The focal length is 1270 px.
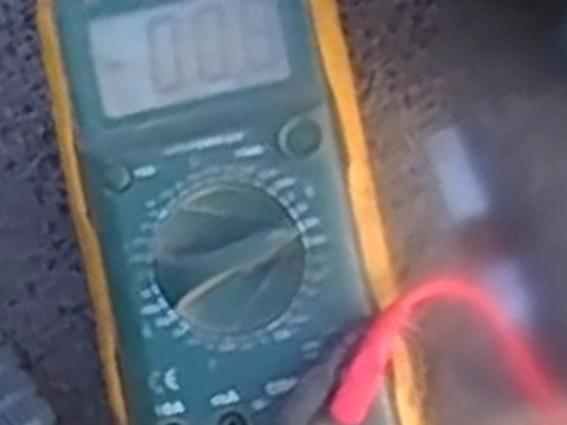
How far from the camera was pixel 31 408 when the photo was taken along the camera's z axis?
400 mm

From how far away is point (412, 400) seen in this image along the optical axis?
1.286 feet

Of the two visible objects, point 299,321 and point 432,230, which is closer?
point 299,321

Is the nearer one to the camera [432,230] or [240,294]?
[240,294]

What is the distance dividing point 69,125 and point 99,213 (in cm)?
2.9

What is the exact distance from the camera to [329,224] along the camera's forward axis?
1.261 ft

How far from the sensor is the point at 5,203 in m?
0.437

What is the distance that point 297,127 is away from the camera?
38.5cm

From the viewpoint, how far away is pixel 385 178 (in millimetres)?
432

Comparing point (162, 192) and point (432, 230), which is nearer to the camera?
point (162, 192)

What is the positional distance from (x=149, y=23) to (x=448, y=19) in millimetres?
110

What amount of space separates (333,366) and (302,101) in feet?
0.262

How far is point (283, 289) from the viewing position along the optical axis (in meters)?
0.386

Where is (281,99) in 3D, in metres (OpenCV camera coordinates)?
(0.000, -0.034, 0.386)

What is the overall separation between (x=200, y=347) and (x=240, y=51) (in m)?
0.091

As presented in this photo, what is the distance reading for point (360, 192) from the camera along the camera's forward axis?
0.387 meters

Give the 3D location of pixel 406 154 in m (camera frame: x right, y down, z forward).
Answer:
(0.042, -0.020, 0.433)

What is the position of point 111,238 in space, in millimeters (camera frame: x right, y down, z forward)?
(-53, 8, 389)

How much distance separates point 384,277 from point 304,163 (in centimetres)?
4.3

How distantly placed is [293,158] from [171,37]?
0.178 ft

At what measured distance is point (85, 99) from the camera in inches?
15.45
